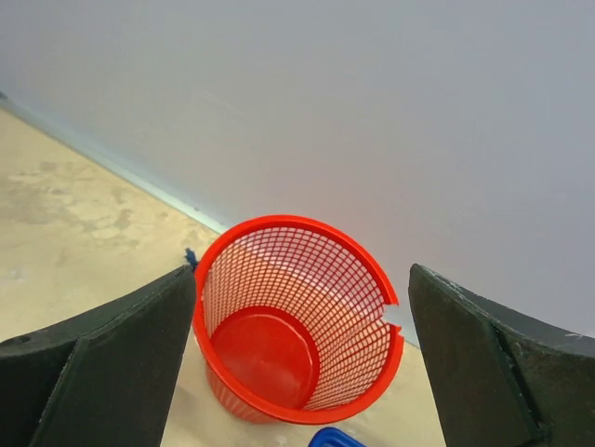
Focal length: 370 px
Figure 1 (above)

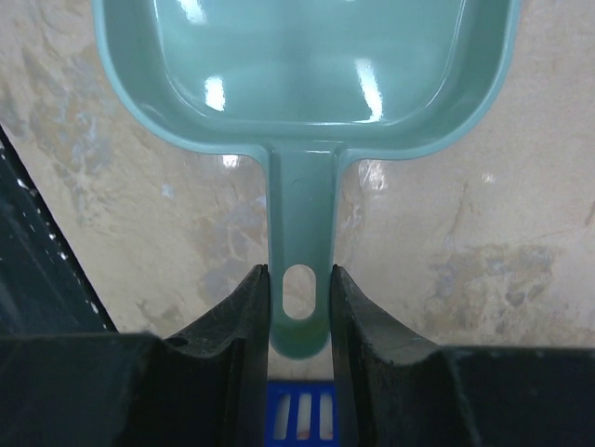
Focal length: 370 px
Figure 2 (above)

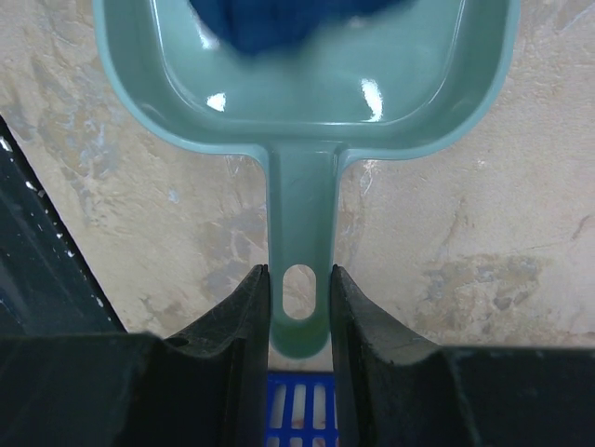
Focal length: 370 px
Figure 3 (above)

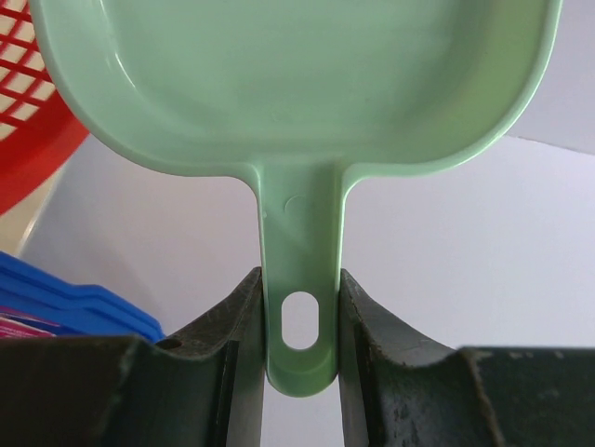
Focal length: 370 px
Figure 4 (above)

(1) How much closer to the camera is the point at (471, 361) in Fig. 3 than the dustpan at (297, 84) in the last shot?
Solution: 9.4cm
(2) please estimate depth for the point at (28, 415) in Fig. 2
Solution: About 3.0cm
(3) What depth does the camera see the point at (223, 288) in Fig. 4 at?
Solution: About 41.5cm
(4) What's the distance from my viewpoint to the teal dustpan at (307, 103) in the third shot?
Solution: About 14.9cm
